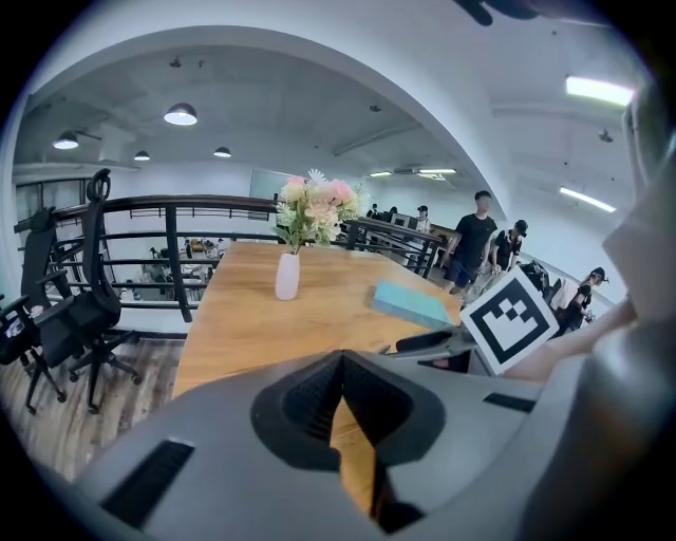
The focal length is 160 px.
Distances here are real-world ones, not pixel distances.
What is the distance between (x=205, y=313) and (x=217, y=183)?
599.1 cm

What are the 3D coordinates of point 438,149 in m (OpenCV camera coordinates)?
(2.574, -3.126, 3.073)

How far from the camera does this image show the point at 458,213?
4101 millimetres

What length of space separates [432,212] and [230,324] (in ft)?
19.530

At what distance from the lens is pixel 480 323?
0.103 m

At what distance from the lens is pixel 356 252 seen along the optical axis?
1077 millimetres

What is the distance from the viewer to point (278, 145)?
404.2 cm

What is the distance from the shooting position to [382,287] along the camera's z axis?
0.529 meters

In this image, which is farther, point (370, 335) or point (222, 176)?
point (222, 176)

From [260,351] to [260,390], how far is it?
0.238m

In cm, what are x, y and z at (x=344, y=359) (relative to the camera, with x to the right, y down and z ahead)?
(0.4, 5.9, 9.8)

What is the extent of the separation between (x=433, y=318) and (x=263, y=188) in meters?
6.199

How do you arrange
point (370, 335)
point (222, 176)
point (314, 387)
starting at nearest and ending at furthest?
point (314, 387), point (370, 335), point (222, 176)

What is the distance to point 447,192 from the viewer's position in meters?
4.294

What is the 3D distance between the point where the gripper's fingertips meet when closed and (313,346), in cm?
20.7

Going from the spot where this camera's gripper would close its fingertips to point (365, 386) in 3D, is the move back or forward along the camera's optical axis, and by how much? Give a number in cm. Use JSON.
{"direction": "back", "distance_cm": 3.4}

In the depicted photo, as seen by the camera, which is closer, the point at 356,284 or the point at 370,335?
the point at 370,335

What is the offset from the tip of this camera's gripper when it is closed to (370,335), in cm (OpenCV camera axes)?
(6.5, 9.5, 23.8)

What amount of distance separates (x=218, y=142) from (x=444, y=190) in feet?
23.368

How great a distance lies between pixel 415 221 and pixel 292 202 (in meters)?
2.959

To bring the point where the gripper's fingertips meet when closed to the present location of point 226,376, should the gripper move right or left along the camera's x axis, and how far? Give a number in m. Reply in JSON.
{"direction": "left", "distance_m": 0.175}

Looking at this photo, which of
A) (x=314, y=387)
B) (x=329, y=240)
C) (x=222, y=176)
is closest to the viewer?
(x=314, y=387)

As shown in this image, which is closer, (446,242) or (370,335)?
(370,335)

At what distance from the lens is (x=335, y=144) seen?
166.05 inches

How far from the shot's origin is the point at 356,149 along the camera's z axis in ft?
14.208

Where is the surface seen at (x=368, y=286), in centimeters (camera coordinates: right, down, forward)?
(11.3, 5.9, 59.3)

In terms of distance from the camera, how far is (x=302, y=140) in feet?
13.532
